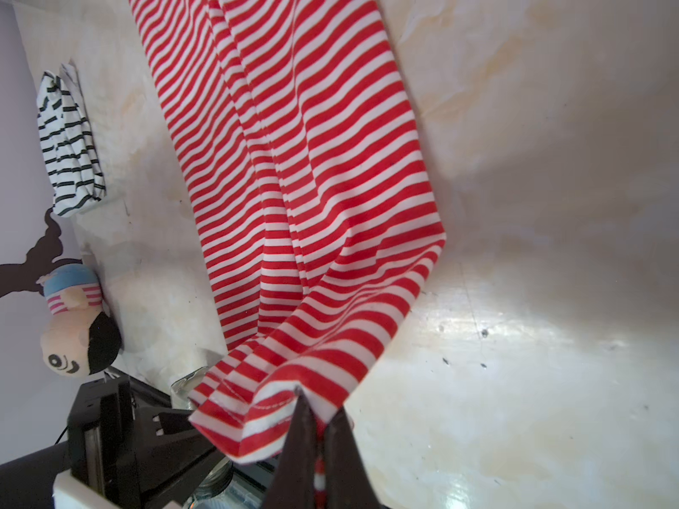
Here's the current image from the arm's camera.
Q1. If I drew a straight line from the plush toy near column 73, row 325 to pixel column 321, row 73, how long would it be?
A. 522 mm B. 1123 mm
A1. A

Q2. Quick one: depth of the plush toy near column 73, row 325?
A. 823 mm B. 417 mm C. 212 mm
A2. B

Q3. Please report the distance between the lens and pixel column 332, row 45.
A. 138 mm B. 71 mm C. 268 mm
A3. A

